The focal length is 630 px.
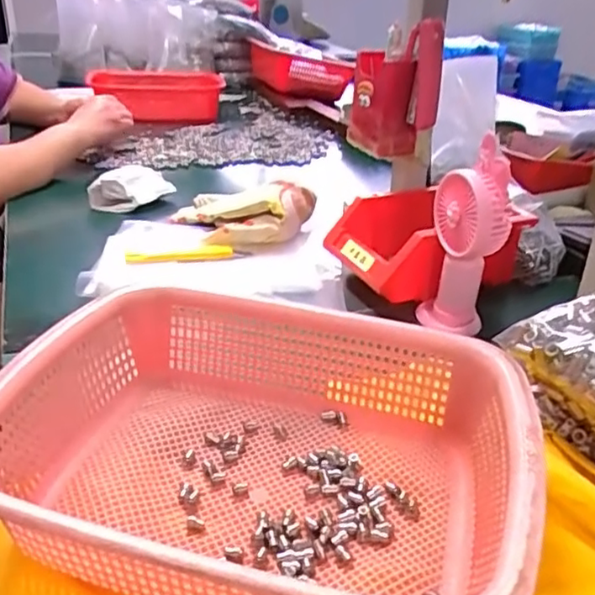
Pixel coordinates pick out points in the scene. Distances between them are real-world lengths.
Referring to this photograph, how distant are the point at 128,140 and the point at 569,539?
941 millimetres

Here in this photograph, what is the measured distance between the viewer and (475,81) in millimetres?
819

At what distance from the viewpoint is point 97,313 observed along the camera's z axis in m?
0.428

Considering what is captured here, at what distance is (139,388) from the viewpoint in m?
0.467

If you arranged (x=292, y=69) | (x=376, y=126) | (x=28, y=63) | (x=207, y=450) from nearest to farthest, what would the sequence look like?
(x=207, y=450)
(x=376, y=126)
(x=292, y=69)
(x=28, y=63)

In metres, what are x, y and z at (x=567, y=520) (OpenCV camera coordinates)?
(0.158, 0.131, 0.370)

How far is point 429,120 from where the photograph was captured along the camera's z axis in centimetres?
64.5

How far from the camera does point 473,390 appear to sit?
410 millimetres

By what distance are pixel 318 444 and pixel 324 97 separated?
1288mm

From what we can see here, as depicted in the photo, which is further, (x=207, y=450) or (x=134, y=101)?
(x=134, y=101)

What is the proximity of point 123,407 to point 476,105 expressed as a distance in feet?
1.991

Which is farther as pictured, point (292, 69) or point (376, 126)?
point (292, 69)

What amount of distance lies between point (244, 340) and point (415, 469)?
150mm

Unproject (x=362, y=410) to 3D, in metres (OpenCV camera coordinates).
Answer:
(0.046, 0.081, 0.450)

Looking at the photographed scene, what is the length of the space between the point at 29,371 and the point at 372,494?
0.713 feet

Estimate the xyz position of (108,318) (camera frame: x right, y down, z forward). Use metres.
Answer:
(-0.131, 0.014, 0.438)

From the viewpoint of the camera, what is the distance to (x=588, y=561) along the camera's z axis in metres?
0.352

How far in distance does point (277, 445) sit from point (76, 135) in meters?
0.755

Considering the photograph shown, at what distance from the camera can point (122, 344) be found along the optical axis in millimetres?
453

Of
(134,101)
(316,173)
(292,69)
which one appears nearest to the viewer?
(316,173)

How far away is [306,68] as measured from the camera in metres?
1.482

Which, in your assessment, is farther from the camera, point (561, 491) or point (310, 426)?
point (310, 426)

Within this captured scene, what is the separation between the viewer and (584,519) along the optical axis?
1.212 ft
